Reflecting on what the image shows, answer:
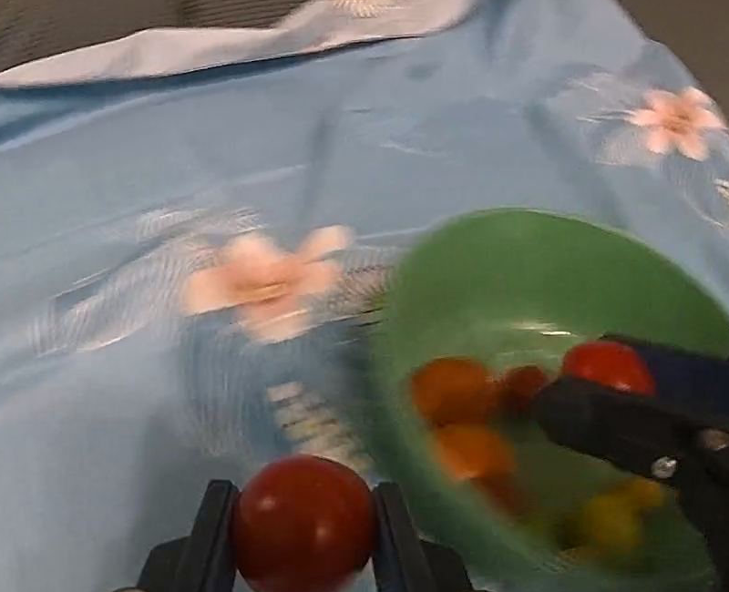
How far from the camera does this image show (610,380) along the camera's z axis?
13.4cm

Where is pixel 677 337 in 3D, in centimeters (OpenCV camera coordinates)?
(18.0, 1.9, 28.5)

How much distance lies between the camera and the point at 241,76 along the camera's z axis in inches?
20.79

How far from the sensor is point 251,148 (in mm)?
430

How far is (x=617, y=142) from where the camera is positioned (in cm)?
59.3

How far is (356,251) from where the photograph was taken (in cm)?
35.9

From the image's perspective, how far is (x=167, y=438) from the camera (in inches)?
9.62

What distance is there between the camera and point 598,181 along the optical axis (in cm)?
53.3

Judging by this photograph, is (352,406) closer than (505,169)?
Yes

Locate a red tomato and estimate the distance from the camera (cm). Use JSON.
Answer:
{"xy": [302, 530], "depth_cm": 9.4}

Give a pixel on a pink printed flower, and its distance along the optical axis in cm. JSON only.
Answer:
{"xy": [273, 287], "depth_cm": 30.4}

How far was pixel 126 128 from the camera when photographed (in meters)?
0.438

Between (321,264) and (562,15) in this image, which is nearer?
(321,264)

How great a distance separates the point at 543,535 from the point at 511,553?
0.077 meters

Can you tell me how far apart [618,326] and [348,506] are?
0.855 ft

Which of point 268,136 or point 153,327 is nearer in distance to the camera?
point 153,327

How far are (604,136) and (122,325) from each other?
0.561 metres

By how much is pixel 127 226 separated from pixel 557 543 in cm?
31.3

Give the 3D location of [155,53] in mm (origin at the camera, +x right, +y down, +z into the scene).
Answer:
(-191, -236, 470)
